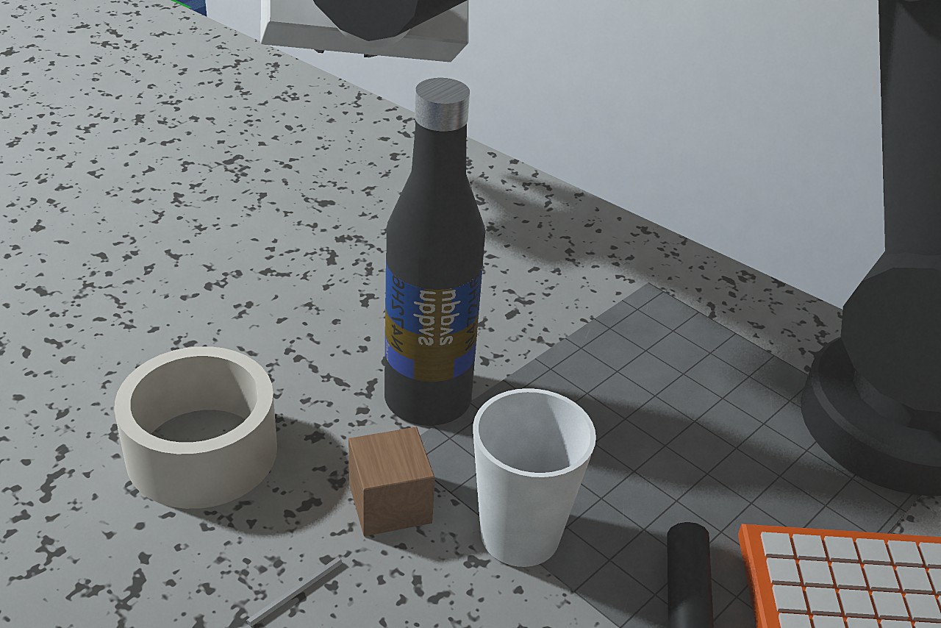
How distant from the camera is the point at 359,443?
650 mm

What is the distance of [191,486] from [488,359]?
0.766ft

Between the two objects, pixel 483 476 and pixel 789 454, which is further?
pixel 789 454

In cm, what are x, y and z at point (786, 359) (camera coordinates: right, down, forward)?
(23.2, 3.3, 79.9)

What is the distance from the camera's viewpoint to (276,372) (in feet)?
2.48

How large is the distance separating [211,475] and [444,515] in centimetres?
14.2

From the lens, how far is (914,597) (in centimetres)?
61.6

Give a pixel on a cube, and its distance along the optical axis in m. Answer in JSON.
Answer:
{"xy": [391, 481], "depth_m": 0.628}

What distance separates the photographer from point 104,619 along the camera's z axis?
59.5 centimetres

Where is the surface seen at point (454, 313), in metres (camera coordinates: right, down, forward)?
(-0.010, 0.000, 0.665)

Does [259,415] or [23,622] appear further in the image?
[259,415]

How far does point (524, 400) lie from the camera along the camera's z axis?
24.65 inches

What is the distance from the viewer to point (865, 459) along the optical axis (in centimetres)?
69.5

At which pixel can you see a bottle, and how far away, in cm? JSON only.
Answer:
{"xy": [434, 267], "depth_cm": 63.9}

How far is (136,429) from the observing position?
640mm

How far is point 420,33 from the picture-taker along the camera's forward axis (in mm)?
793

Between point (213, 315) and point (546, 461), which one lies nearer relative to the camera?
point (546, 461)

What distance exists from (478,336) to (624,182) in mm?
487

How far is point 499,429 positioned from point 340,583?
0.13m
